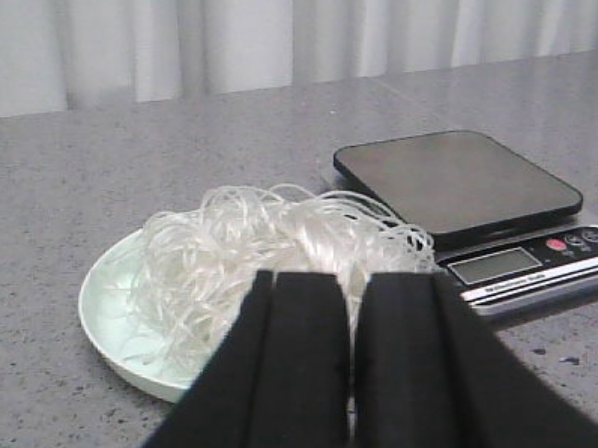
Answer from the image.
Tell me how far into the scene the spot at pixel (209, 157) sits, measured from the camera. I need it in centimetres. 63.7 cm
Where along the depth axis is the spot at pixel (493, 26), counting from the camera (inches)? 36.0 in
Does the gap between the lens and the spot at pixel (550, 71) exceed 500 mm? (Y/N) Y
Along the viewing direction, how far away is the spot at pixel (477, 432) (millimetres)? 76 mm
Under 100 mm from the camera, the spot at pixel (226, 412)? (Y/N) Y
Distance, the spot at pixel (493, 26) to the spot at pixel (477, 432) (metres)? 0.911 m
